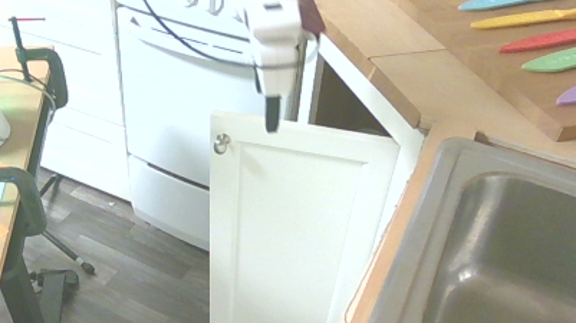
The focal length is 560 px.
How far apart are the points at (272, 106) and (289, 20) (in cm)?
15.2
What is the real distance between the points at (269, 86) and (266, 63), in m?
0.033
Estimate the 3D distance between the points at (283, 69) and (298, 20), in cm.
6.2
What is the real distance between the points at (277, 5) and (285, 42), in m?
0.047
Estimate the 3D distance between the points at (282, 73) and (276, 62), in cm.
1.8
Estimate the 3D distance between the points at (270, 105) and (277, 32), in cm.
14.0
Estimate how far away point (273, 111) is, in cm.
81.0
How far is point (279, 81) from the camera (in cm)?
71.8
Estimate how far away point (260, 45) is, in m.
0.696
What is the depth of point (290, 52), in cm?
69.9
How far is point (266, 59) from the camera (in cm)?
70.0
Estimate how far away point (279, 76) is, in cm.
71.5
